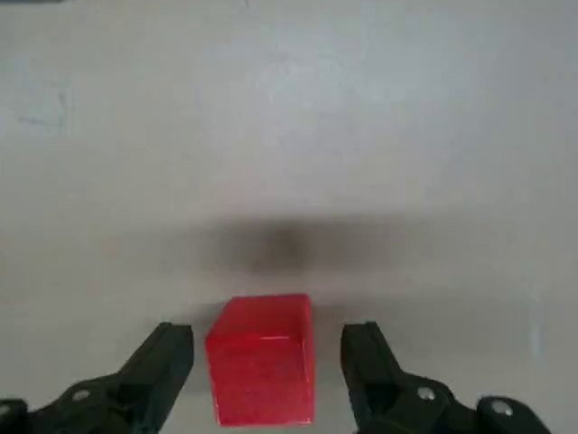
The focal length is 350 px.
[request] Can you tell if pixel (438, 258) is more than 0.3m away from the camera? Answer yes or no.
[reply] No.
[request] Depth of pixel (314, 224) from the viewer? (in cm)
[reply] 20.2cm.
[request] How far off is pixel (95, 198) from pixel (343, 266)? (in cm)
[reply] 15.4cm.
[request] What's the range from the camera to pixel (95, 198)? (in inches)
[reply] 8.2in.
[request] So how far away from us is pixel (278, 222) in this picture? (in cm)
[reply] 20.3cm.
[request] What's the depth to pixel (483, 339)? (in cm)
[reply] 20.6cm.
